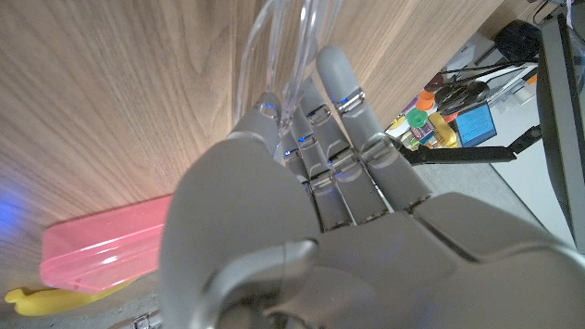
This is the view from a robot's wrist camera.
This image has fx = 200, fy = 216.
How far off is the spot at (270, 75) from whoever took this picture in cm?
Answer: 18.6 cm.
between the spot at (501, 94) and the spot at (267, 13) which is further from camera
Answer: The spot at (501, 94).
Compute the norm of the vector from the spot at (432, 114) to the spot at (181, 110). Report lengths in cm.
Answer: 116.0 cm.
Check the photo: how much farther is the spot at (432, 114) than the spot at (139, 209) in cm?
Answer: 76.5 cm.
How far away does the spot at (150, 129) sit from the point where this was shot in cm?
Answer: 17.8 cm.
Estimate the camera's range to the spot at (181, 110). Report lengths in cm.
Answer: 17.8 cm.
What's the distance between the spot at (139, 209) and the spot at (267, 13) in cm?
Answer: 24.7 cm.
